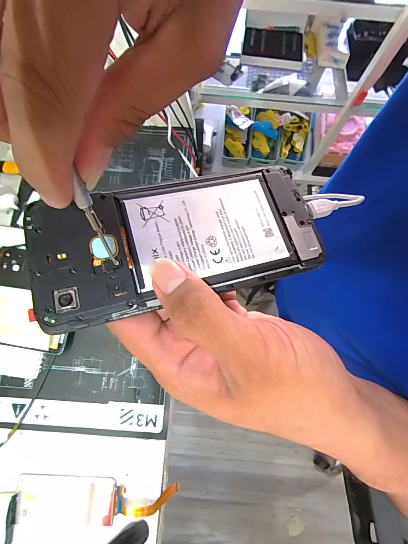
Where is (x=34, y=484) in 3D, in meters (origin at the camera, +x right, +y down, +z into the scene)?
(-0.269, 0.337, 0.454)

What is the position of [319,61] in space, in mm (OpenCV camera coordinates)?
(343, -629, 851)

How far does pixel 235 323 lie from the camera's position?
0.122 m

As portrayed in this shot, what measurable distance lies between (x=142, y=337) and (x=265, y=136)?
1085 millimetres

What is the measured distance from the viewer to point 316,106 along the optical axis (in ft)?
2.723

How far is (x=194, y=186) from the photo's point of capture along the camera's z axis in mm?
172

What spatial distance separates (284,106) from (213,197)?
0.846 metres

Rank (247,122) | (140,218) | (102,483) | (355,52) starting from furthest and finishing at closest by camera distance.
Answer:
(247,122) > (355,52) > (102,483) > (140,218)

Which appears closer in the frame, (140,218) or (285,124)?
(140,218)

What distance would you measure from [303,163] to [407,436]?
107.3 cm

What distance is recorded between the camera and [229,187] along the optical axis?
17.6 centimetres

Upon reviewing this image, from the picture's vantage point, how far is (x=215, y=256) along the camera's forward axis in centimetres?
15.8

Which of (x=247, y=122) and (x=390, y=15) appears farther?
(x=247, y=122)

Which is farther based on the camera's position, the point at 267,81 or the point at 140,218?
the point at 267,81

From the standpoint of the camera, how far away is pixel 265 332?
12.2 centimetres

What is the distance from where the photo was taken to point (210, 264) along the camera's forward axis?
156 mm

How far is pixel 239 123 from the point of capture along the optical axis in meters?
1.056

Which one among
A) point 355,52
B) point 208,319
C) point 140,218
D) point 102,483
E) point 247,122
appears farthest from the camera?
point 247,122

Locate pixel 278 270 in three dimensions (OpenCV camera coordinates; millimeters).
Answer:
(42, -1, 162)

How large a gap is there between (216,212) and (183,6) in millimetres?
94

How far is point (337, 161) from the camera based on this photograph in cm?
110.3

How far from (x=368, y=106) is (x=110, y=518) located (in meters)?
1.149

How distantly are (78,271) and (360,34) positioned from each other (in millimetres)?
1131
